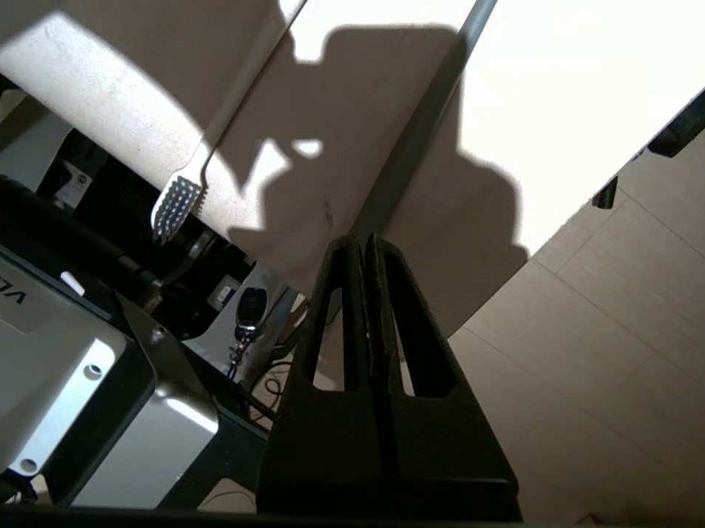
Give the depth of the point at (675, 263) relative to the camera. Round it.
Around 97 cm
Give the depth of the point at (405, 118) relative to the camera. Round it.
Around 16 cm
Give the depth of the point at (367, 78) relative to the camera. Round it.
Around 16 cm
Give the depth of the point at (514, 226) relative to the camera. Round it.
Around 18 cm
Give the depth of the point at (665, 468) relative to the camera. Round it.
Around 113 cm
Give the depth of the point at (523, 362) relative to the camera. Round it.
Around 104 cm
